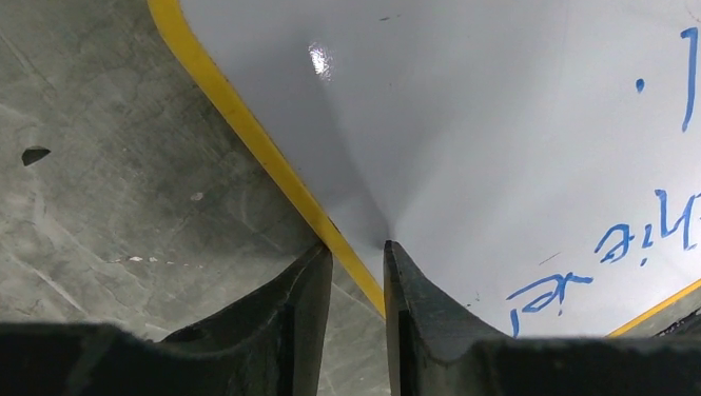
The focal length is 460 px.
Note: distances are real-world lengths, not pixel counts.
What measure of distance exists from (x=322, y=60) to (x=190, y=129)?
0.037 metres

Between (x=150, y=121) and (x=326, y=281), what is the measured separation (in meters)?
0.071

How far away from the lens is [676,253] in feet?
0.735

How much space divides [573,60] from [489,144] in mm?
35

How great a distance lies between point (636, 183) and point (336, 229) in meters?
0.127

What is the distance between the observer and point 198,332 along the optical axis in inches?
3.02

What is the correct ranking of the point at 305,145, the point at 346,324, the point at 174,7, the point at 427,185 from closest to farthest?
the point at 174,7
the point at 305,145
the point at 427,185
the point at 346,324

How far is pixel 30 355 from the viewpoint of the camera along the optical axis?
3.4 centimetres

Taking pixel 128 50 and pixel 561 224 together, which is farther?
pixel 561 224

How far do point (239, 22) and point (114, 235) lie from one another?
0.219 ft

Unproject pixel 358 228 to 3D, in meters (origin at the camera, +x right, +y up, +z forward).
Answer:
(0.003, -0.010, 0.148)

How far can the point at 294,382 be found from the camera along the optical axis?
0.095 metres

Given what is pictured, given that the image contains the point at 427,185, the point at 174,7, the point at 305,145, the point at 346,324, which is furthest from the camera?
the point at 346,324

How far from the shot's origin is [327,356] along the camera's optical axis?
7.40 inches

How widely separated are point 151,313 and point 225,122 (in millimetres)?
70

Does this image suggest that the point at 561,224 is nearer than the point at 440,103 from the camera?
No

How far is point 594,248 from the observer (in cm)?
19.8

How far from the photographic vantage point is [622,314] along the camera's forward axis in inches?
9.67

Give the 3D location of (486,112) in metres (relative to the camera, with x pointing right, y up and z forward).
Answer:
(0.041, 0.026, 0.136)

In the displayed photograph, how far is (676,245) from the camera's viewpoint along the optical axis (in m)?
0.220

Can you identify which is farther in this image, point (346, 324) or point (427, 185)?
point (346, 324)

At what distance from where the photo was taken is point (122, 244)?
0.419 feet

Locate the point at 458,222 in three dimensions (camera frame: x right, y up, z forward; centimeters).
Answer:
(3.8, -0.9, 16.0)
